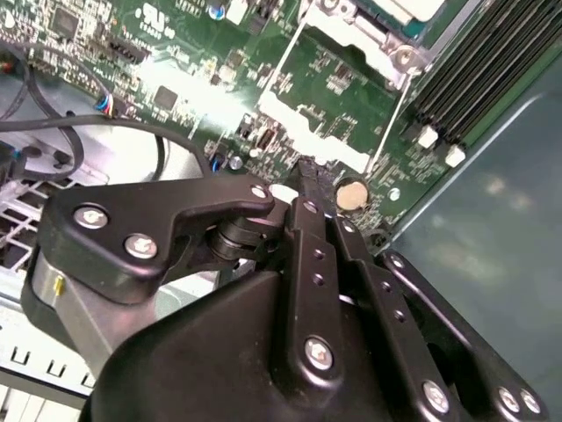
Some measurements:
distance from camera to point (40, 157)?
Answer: 22.5 centimetres
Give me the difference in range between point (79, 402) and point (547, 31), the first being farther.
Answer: 3.0 centimetres
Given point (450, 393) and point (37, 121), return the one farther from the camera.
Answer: Point (37, 121)
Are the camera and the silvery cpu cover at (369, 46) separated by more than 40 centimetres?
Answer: No
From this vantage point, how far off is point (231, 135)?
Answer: 20.4 centimetres
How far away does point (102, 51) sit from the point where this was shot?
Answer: 18.1 centimetres
